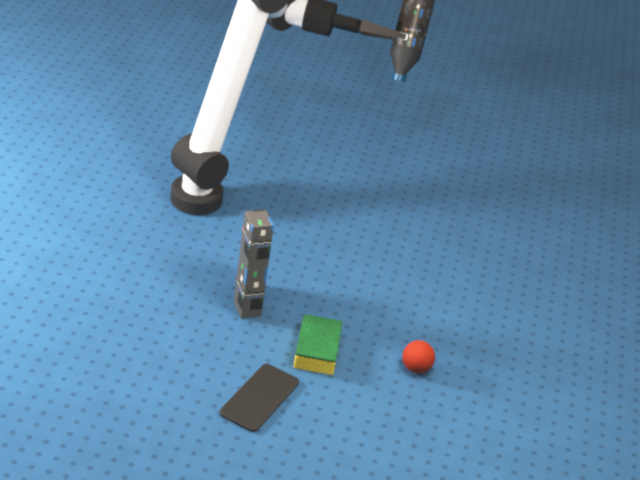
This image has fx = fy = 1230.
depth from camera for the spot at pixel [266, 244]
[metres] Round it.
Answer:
Approximately 2.1 meters.
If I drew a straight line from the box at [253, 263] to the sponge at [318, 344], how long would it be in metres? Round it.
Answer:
Just about 0.2 meters.
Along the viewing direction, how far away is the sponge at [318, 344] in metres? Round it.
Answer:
I'd estimate 2.1 meters.
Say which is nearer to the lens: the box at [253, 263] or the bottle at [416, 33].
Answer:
Closer: the box
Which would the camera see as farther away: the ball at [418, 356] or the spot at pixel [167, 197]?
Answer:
The farther one is the spot at pixel [167, 197].
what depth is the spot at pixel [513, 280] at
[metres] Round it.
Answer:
Somewhere near 2.4 meters.
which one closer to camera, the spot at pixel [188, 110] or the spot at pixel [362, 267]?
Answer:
The nearer one is the spot at pixel [362, 267].
